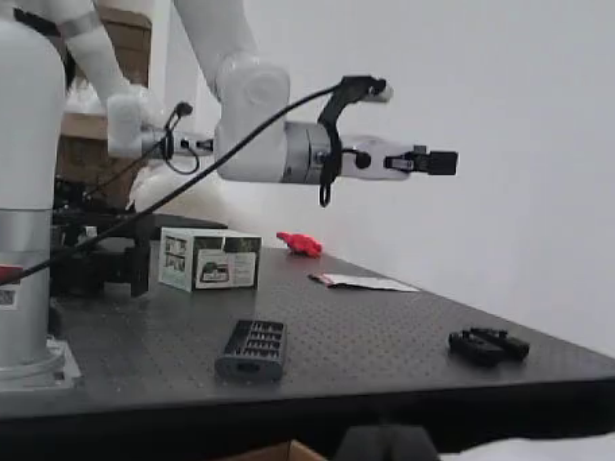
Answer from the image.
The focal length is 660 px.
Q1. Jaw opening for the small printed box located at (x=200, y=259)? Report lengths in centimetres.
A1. 9.5 centimetres

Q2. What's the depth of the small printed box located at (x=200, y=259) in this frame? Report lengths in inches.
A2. 42.2 inches

